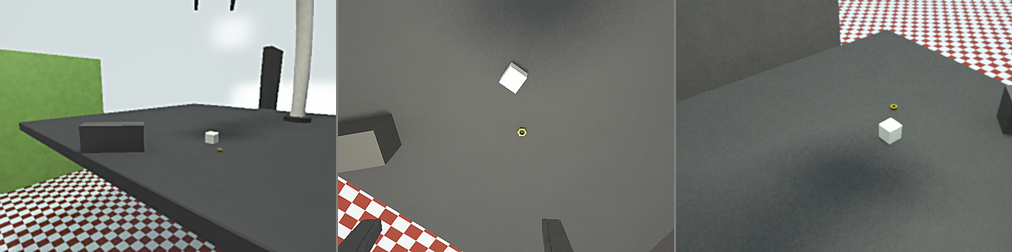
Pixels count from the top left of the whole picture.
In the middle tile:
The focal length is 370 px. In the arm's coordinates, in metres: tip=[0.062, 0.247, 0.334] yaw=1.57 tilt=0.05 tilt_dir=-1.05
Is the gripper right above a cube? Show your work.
Cube: pixel (513, 78)
Spot straight below the gripper: (505, 75)
Error right in the image ≈ 0.009 m
Error up in the image ≈ -0.003 m
Image right, in the arm's axes = (cos(yaw), sin(yaw)) = (cos(1.57), sin(1.57)) = (0.001, 1.000)
Image up, in the arm's axes = (-sin(yaw), cos(yaw)) = (-1.000, 0.001)
Move = error right × image right + error up × image up = 0.009 × (0.001, 1.000) + (-0.003) × (-1.000, 0.001) = (0.003, 0.009) m
Goal = tip + move = (0.062, 0.247) + (0.003, 0.009) = (0.065, 0.256) m
Length of the move = √(0.003² + 0.009²) = 0.009 m
Lined up (within 0.02 m)? 0.009 < 0.02, so yes
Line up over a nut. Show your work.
Nut: pixel (522, 134)
Spot straight below the gripper: (505, 75)
Error right in the image ≈ 0.018 m
Error up in the image ≈ -0.079 m
Image right, in the arm's axes = (cos(yaw), sin(yaw)) = (cos(1.57), sin(1.57)) = (0.001, 1.000)
Image up, in the arm's axes = (-sin(yaw), cos(yaw)) = (-1.000, 0.001)
Move = error right × image right + error up × image up = 0.018 × (0.001, 1.000) + (-0.079) × (-1.000, 0.001) = (0.079, 0.018) m
Goal = tip + move = (0.062, 0.247) + (0.079, 0.018) = (0.141, 0.265) m
Length of the move = √(0.079² + 0.018²) = 0.081 m
Already lined up (within 0.02 m)? 0.081 ≥ 0.02, so no
